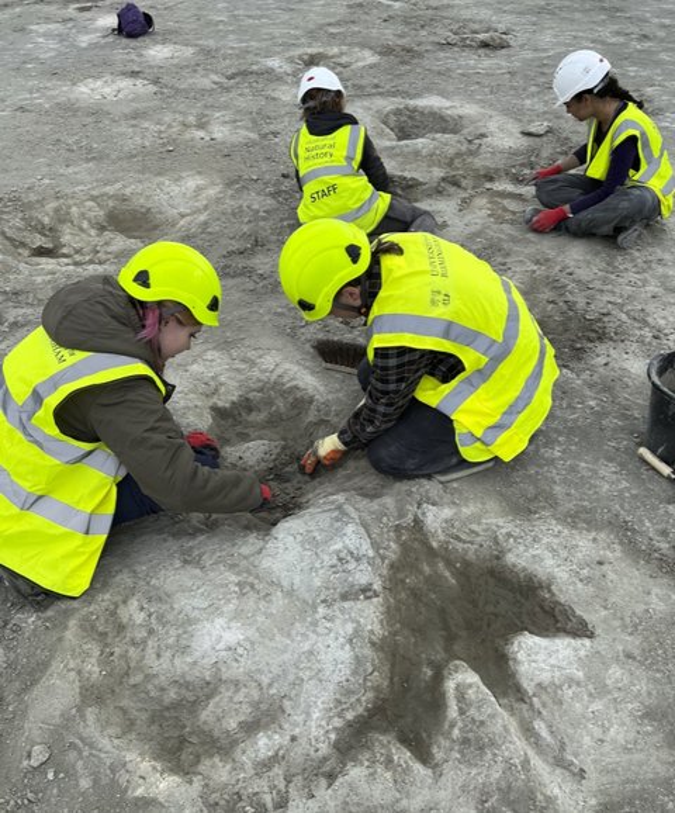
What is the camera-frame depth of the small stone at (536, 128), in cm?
662.9
